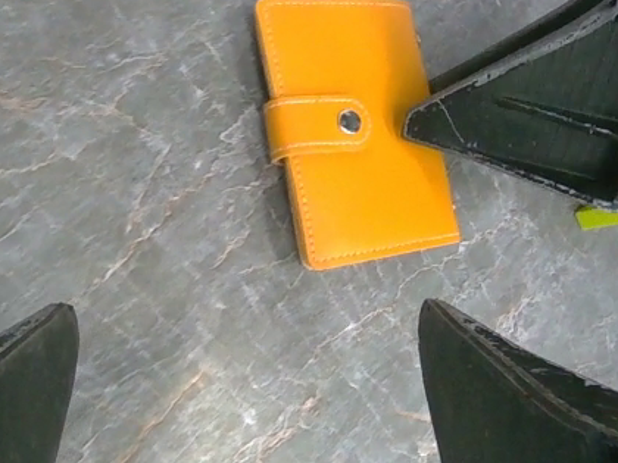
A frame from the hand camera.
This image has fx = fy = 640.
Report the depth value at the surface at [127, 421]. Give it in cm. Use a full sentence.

The estimated depth of the surface at [127, 421] from the camera is 20.7 centimeters.

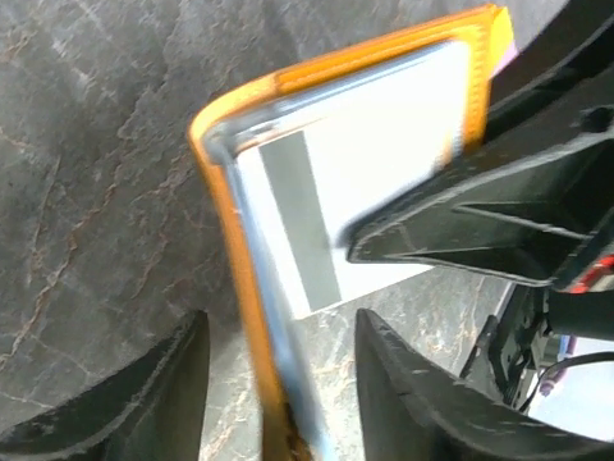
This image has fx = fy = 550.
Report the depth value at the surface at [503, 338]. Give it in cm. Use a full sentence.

The estimated depth of the surface at [503, 338] from the camera is 39.7 centimeters.

